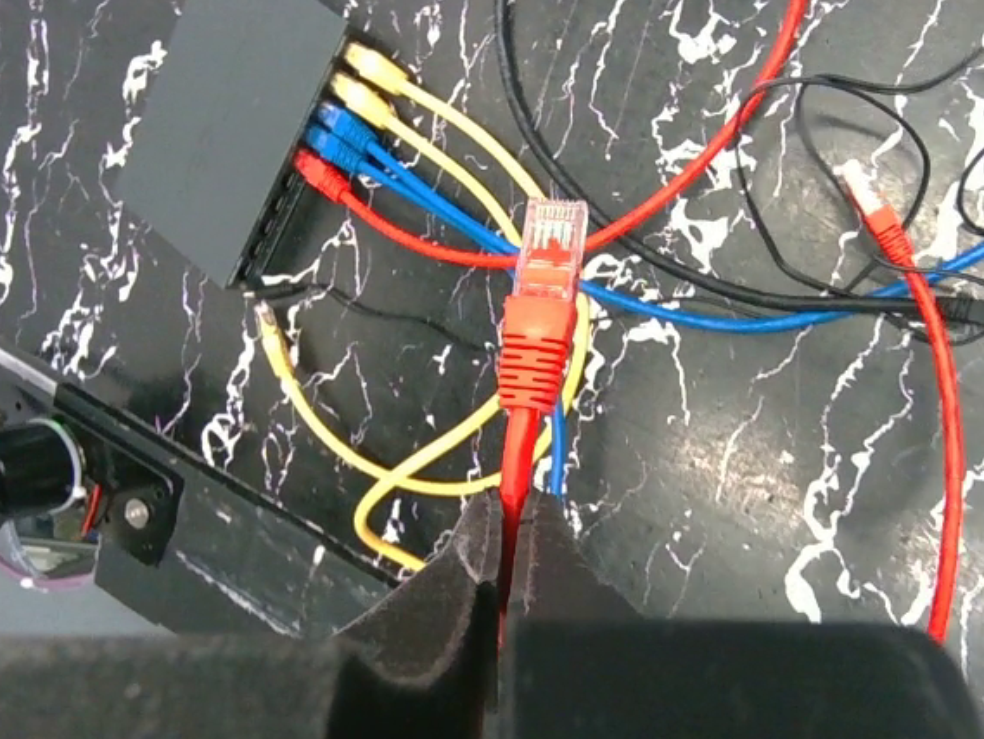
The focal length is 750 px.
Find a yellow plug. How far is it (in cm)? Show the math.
Position in the image: (353, 92)
Opposite edges: (332, 79), (390, 121)
Size in the image = √((390 - 332)² + (121 - 79)²) = 72 px
Real size ≈ 3.7 cm
Distance from the camera = focal length × real size / size in the image = 750 × 3.7 / 72 = 38.5 cm
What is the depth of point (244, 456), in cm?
46.4
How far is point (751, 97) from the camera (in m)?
0.319
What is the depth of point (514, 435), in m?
0.141
